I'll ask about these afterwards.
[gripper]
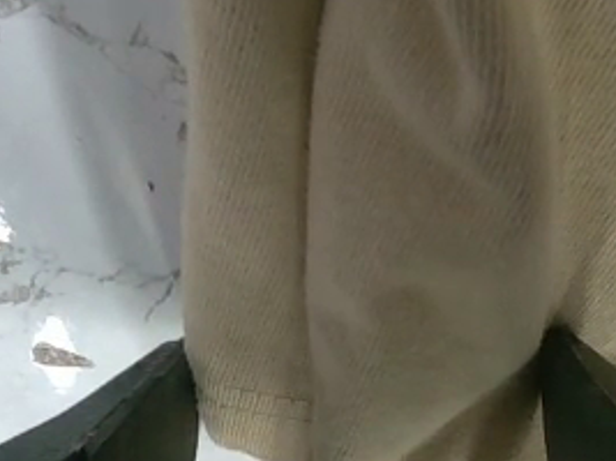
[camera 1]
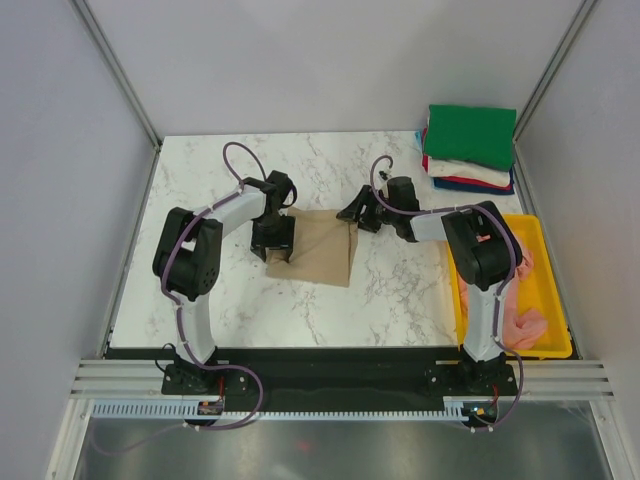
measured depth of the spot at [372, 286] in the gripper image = 120 mm
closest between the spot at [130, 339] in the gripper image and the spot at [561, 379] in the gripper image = the spot at [561, 379] in the gripper image
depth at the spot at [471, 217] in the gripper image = 113 mm
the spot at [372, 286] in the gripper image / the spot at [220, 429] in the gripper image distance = 40 mm
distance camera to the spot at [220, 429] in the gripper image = 143 mm
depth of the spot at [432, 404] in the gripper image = 133 mm
